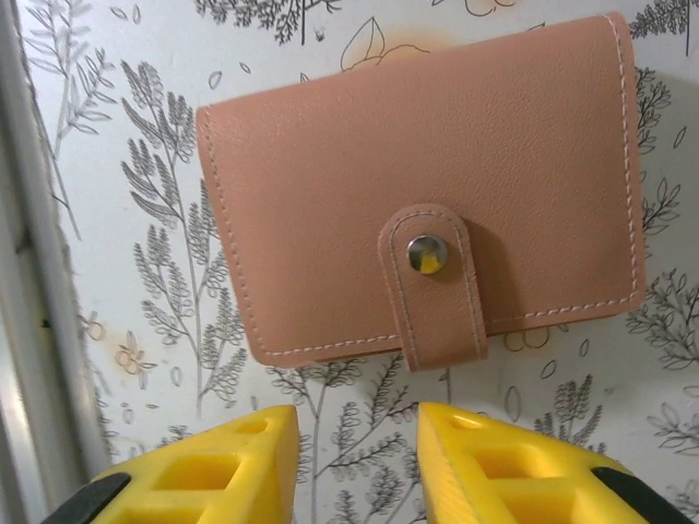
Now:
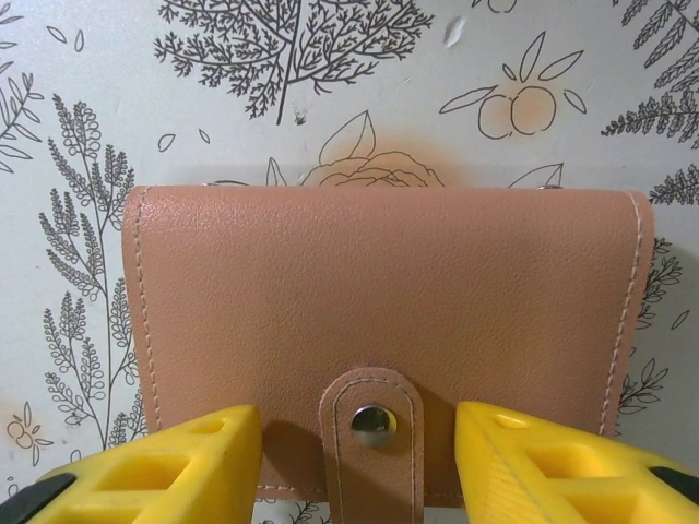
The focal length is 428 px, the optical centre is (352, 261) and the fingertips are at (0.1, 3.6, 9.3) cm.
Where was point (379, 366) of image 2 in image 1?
[423, 202]
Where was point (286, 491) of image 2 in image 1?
[365, 343]
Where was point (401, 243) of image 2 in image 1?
[419, 92]
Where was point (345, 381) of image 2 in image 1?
[396, 219]
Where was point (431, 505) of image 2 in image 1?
[492, 333]
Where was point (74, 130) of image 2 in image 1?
[141, 87]
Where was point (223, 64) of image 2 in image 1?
[251, 6]
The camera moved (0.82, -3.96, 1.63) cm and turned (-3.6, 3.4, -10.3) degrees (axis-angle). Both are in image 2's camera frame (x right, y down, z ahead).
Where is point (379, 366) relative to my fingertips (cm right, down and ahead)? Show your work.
In image 1: (423, 202)
Lens distortion: small
Without the rotation = (423, 202) rotated by (3.6, -3.4, 10.3) degrees = (410, 187)
Disparity in y = 187 - 366 = -179 px
Pixels from centre = 187 - 261 = -74 px
Depth = (focal length * move down - pixels from centre * move ahead) / disparity = (428 * (-3.96) - (-74) * 1.63) / (-179) = (-1694.88 - (-120.62)) / (-179) = -1574.26 / (-179) = 8.8 cm
Right of the camera = (x - centre x) * depth / focal length = (379 - 352) * 8.8 / 428 = 0.6 cm
Down from the camera = (y - centre y) * depth / focal length = (366 - 261) * 8.8 / 428 = 2.2 cm
From the fingertips = (right, down, depth) - fingertips = (0.6, 2.2, 8.8) - (0.1, 3.6, 9.3) = (0.5, -1.4, -0.5) cm
Between the fingers? maybe
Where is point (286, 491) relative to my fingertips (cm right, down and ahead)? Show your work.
In image 1: (365, 343)
Lens distortion: small
Without the rotation = (365, 343) rotated by (3.6, -3.4, 10.3) degrees = (327, 314)
Disparity in y = 314 - 491 = -177 px
Pixels from centre = 314 - 261 = 53 px
Depth = (focal length * move down - pixels from centre * move ahead) / disparity = (428 * (-3.96) - 53 * 1.63) / (-177) = (-1694.88 - 86.39) / (-177) = -1781.27 / (-177) = 10.1 cm
Right of the camera = (x - centre x) * depth / focal length = (286 - 352) * 10.1 / 428 = -1.6 cm
Down from the camera = (y - centre y) * depth / focal length = (491 - 261) * 10.1 / 428 = 5.4 cm
From the fingertips = (right, down, depth) - fingertips = (-1.6, 5.4, 10.1) - (0.1, 3.6, 9.3) = (-1.7, 1.8, 0.8) cm
Between the fingers? no
